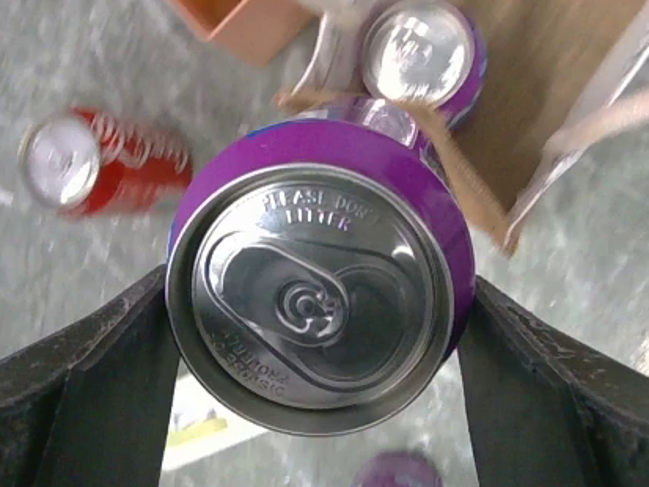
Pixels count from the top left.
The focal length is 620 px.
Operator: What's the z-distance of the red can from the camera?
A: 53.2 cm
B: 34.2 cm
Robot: B: 34.2 cm
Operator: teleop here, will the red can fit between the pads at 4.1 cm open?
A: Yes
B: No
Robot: B: No
